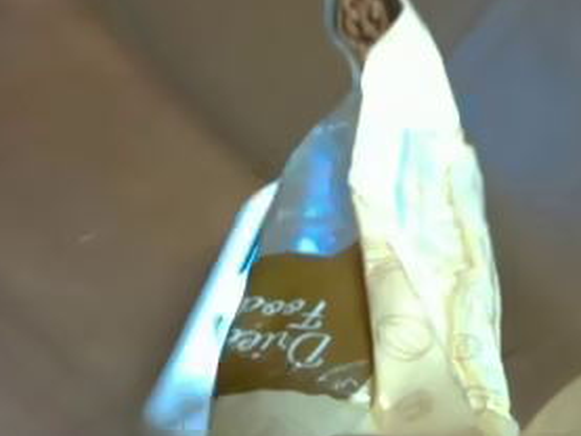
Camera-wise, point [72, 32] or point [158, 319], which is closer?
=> point [158, 319]
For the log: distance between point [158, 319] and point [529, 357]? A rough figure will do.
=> 211 mm
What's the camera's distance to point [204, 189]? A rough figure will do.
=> 440 mm
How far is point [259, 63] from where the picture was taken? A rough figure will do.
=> 421 mm
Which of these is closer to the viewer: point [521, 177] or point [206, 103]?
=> point [521, 177]
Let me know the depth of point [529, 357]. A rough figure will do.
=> 376 mm
